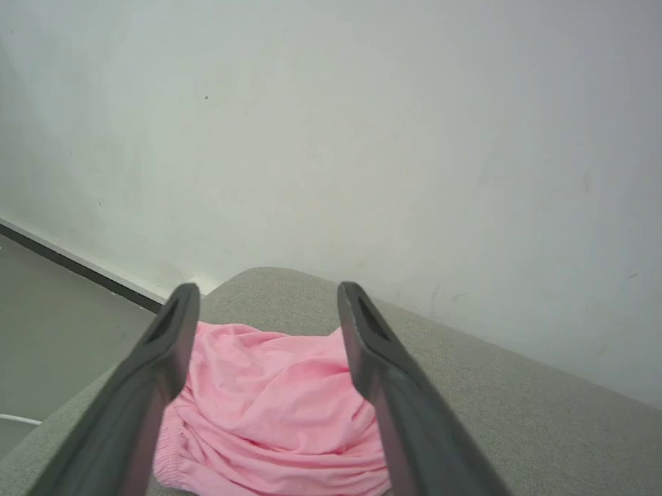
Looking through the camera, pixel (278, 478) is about 235 mm away.
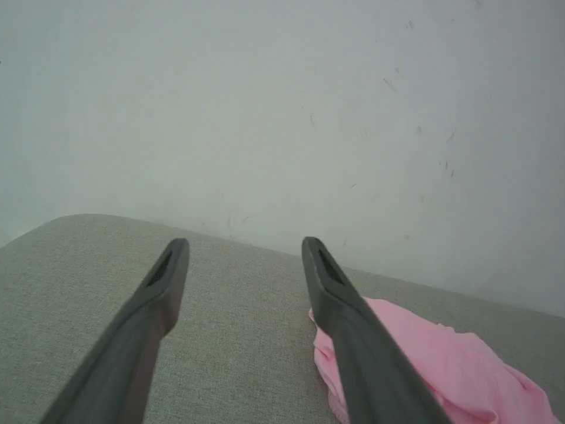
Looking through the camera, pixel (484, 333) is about 421 mm away.
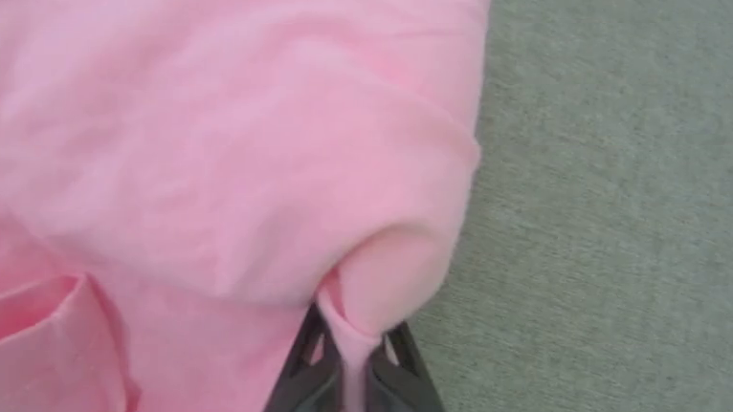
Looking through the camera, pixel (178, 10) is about 125 mm away.
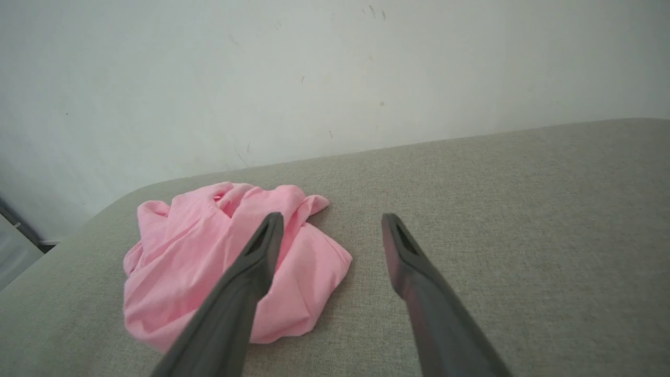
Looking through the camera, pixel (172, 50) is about 553 mm away.
